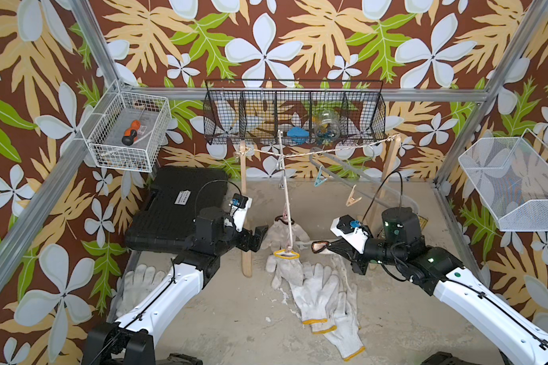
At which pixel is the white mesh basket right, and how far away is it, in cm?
(524, 185), 82.7 cm
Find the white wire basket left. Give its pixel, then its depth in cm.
(127, 129), 81.6 cm
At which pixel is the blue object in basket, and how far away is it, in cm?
(296, 134), 95.9 cm
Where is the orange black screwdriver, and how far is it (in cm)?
(131, 135), 81.1 cm
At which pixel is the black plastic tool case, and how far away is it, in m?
(167, 215), 1.034 m
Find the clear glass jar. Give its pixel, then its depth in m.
(328, 129), 1.002 m
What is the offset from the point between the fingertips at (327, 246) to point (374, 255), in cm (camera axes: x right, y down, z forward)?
8.8, 0.7, -9.6
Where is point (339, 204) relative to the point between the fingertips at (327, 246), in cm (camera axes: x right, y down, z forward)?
4.6, -10.9, 8.6
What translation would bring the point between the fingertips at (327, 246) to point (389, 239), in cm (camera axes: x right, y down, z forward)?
10.8, -3.3, -13.4
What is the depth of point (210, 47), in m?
0.85
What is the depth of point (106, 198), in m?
0.91
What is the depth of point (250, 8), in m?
0.78
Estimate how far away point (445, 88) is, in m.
0.96
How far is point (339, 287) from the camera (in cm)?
91.3
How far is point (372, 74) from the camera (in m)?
0.92
